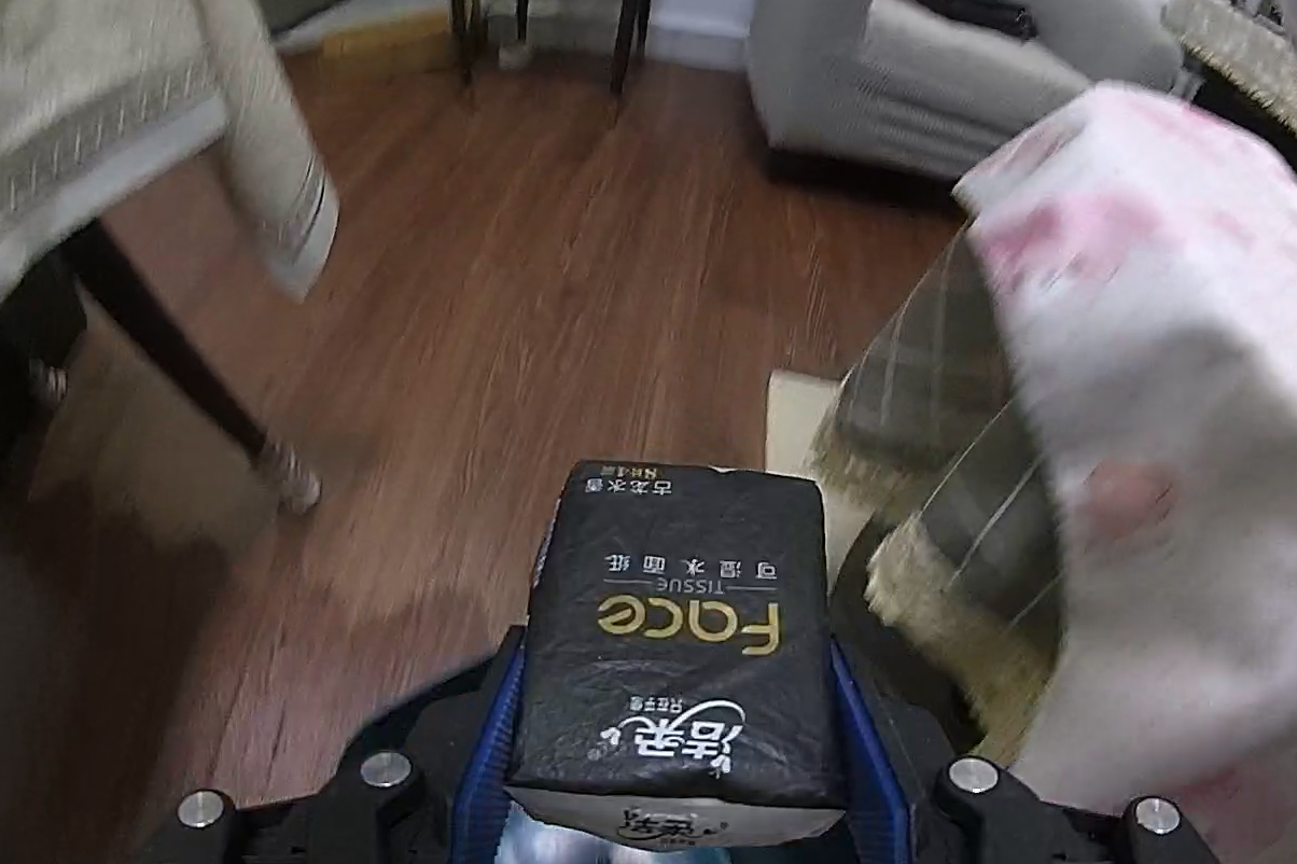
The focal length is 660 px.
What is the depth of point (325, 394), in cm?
71.5
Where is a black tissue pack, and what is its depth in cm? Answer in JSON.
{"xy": [679, 716], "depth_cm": 9.5}
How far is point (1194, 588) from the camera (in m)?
0.133
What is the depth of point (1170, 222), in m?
0.151
